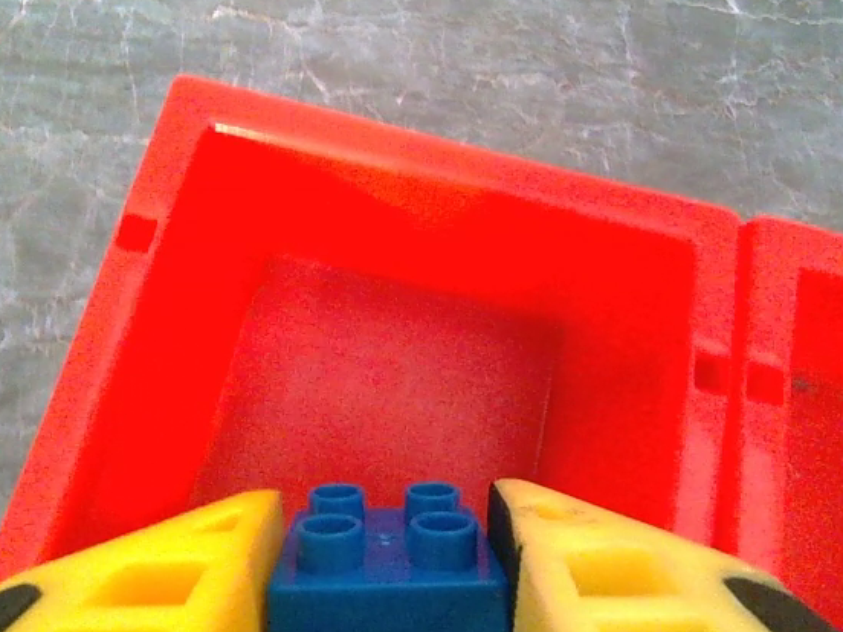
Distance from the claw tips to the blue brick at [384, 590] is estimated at 0.7 in.
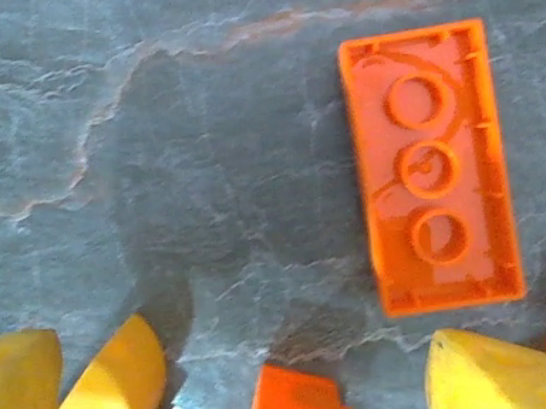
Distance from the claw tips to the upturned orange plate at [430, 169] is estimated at 2.5 in.
